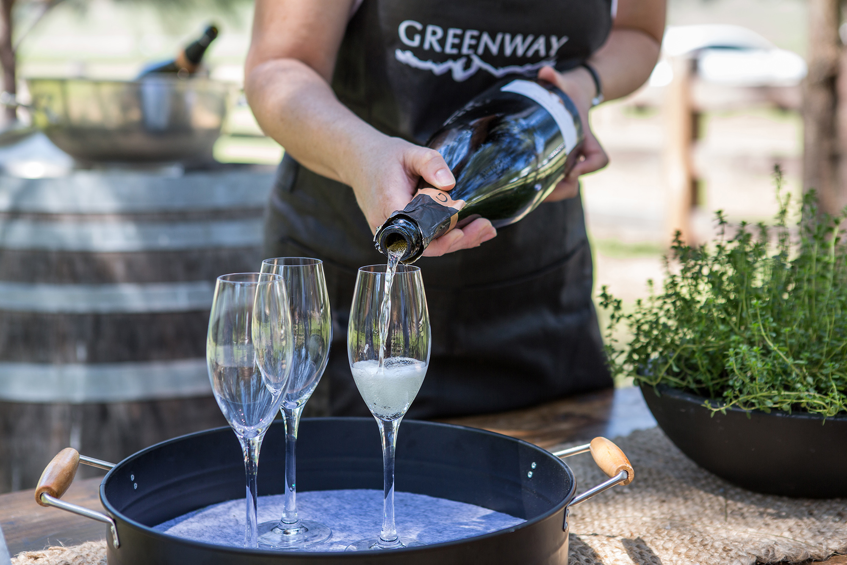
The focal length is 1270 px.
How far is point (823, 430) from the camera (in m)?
0.962
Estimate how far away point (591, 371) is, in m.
1.302
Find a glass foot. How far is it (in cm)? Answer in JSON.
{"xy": [383, 544], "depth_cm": 90.3}
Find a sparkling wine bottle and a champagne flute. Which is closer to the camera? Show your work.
Sparkling wine bottle: at (492, 164), depth ~ 109.9 cm
Champagne flute: at (300, 387), depth ~ 93.8 cm
Depths: 93.8 < 109.9
Closer to the camera: champagne flute
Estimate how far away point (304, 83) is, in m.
1.149
